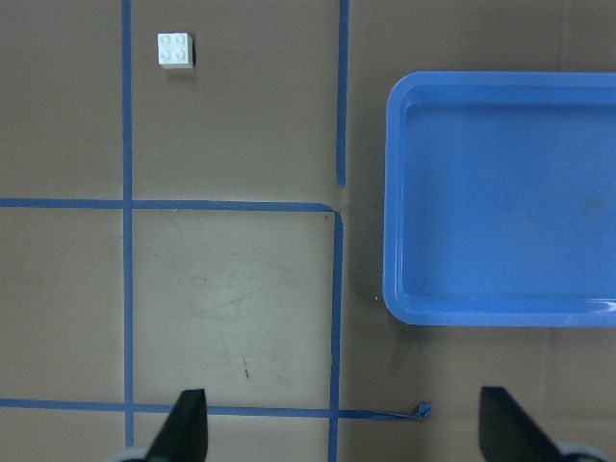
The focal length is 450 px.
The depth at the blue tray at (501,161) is 49.2 cm.
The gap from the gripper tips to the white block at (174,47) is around 43.9 cm.
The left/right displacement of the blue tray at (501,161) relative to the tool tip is 19.6 cm to the right.
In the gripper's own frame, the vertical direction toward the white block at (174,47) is up.
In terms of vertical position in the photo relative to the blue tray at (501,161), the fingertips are further down.
